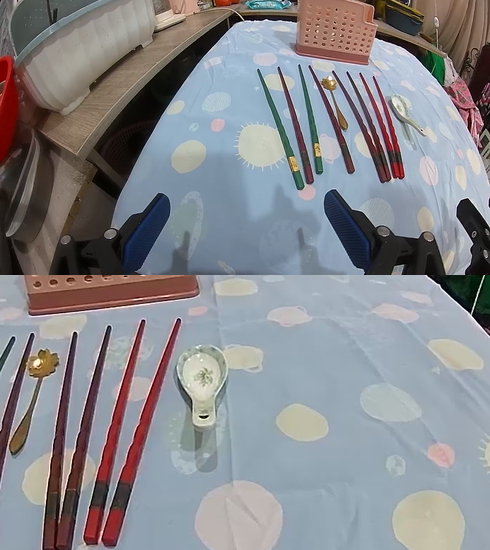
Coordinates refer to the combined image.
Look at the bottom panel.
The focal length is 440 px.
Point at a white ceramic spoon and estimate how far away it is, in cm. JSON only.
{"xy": [203, 384], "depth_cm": 31.1}
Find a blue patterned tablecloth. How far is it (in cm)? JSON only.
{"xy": [355, 445], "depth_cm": 26.3}
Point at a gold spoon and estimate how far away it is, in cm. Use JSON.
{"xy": [30, 402], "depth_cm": 31.1}
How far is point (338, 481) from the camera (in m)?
0.243
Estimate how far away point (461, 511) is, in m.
0.222
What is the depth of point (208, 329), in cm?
37.4
